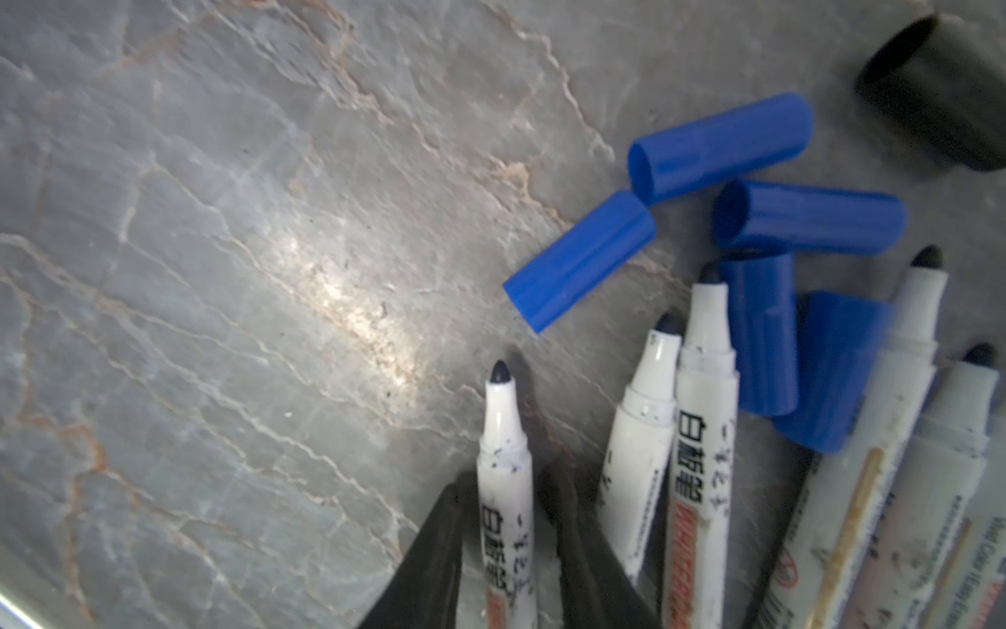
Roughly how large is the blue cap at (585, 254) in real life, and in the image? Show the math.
Physical span ≈ 3.4 cm
Opposite edges: (518, 310), (646, 206)
Apparent span = √((646 - 518)² + (310 - 206)²) = 165 px
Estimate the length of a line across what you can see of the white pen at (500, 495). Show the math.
Physical span ≈ 1.3 cm
Opposite edges: (479, 497), (533, 493)
Apparent span = √((533 - 479)² + (497 - 493)²) = 54 px
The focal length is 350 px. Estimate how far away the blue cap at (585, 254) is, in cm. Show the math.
Distance from the camera = focal length · physical span / apparent span = 350 · 3.4 / 165 = 7.2 cm
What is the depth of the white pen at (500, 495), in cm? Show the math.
Distance from the camera = focal length · physical span / apparent span = 350 · 1.3 / 54 = 8.4 cm
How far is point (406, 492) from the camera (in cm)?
9.6
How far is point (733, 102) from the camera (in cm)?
8.2
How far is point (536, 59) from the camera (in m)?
0.082
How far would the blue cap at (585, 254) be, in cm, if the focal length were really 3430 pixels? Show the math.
Distance from the camera = focal length · physical span / apparent span = 3430 · 3.4 / 165 = 70.7 cm
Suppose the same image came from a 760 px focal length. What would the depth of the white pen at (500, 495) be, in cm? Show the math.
Distance from the camera = focal length · physical span / apparent span = 760 · 1.3 / 54 = 18.3 cm
